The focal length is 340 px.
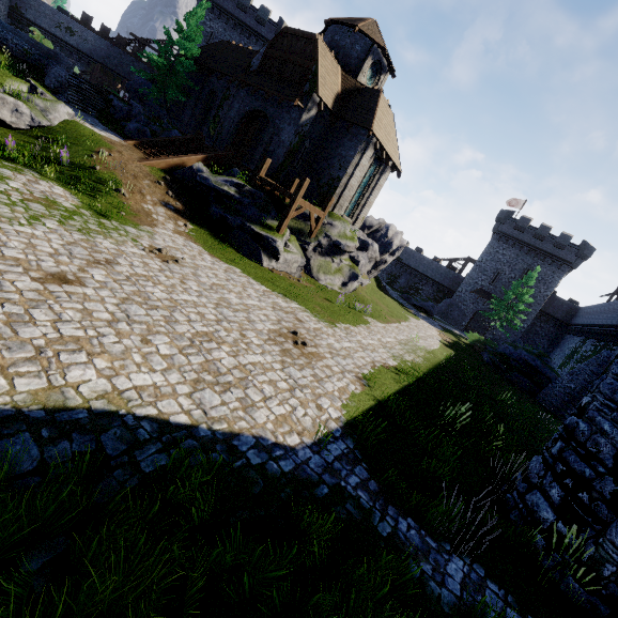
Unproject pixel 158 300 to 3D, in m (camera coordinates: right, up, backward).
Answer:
(-3.65, 0.20, -8.41)

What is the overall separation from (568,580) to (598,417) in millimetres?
3372

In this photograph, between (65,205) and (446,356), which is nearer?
(65,205)

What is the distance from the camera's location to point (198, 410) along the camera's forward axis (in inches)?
233

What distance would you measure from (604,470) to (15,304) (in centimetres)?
1158

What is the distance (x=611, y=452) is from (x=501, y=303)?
36.0m

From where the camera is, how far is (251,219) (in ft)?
58.7

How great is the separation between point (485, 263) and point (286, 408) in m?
47.8

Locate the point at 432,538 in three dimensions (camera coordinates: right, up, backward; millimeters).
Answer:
(2262, -4189, -6319)

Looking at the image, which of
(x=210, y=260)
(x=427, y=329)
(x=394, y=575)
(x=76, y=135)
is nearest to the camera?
(x=394, y=575)

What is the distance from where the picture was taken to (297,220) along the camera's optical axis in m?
21.1

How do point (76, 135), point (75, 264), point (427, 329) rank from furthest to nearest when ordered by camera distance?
point (427, 329), point (76, 135), point (75, 264)

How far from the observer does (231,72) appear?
2763cm

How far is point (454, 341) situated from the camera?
32.4 meters

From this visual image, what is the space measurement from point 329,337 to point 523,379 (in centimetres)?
2262

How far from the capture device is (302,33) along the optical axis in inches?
828

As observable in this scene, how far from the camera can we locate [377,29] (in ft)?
79.9

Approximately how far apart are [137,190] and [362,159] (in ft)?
47.1

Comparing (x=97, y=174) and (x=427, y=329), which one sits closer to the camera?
(x=97, y=174)

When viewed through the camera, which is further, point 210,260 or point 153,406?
point 210,260

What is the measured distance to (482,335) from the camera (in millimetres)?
53028

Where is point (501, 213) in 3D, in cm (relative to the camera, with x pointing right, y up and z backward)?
(2626, 1304, -4564)

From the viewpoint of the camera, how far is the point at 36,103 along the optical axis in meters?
15.0
